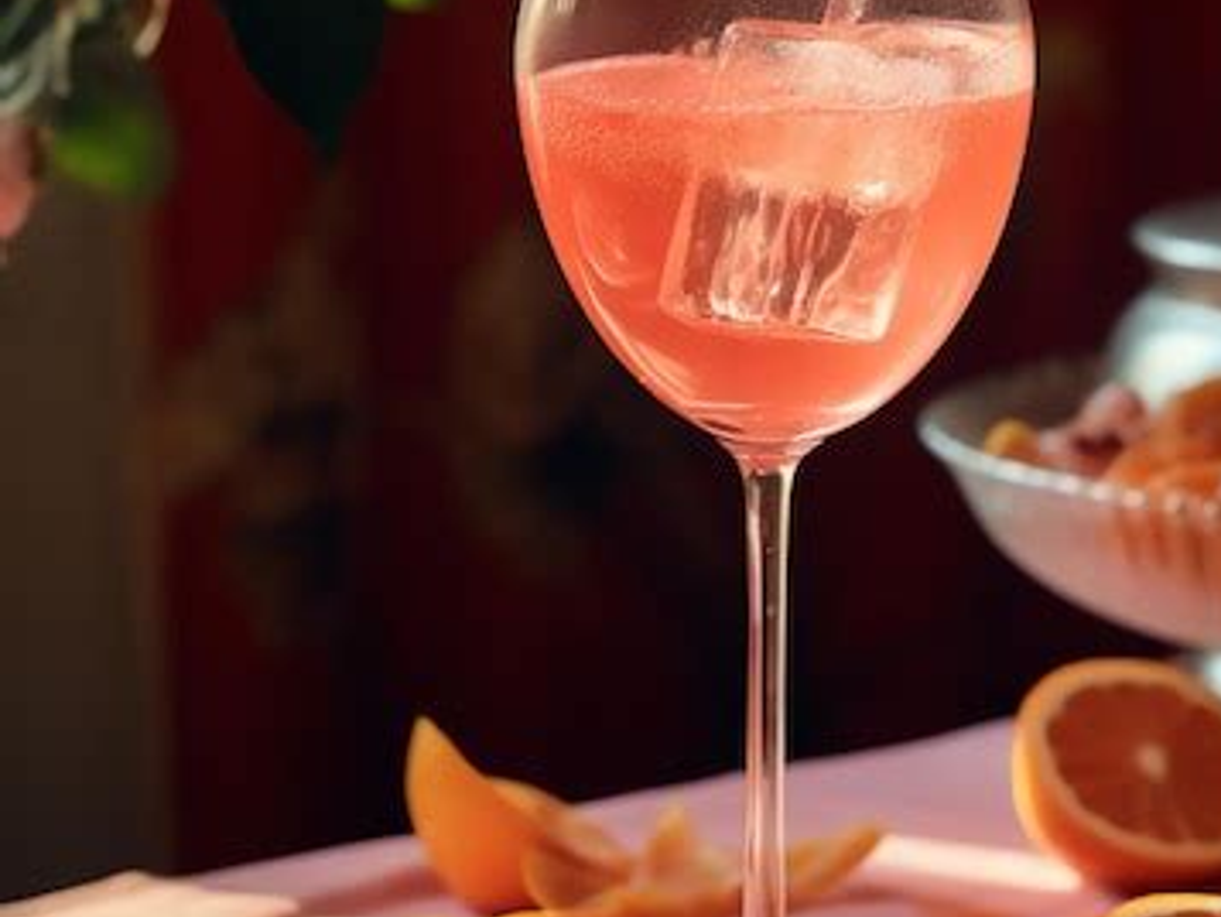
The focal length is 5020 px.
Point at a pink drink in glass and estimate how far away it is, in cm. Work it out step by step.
Pixel: (791, 193)
Endpoints: (566, 268), (1024, 141)
Apparent size = √((1024 − 566)² + (268 − 141)²) = 475 px
True size ≈ 7.9 cm
Depth = focal length × true size ÷ apparent size = 5020 × 7.9 ÷ 475 = 83.5 cm
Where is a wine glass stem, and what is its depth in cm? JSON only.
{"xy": [764, 768], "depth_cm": 85.3}
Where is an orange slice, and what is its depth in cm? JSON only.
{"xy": [1140, 775], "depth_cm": 95.1}
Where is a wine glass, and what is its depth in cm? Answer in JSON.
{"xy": [774, 306], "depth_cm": 84.0}
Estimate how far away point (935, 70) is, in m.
0.833
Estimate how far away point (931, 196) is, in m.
0.837
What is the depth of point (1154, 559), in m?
1.008
